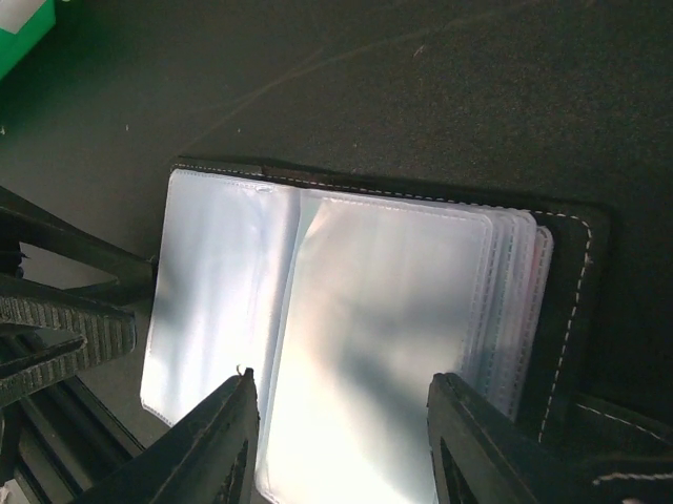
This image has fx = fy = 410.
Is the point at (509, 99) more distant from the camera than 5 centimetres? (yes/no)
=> yes
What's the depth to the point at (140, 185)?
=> ~18.9 centimetres
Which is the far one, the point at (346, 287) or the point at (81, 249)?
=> the point at (81, 249)
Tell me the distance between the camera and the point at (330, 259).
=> ~11.7 centimetres
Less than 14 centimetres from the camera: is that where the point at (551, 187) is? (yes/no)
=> yes
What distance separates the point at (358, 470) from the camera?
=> ~11.1 centimetres
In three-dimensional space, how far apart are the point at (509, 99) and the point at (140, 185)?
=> ~15.9 centimetres
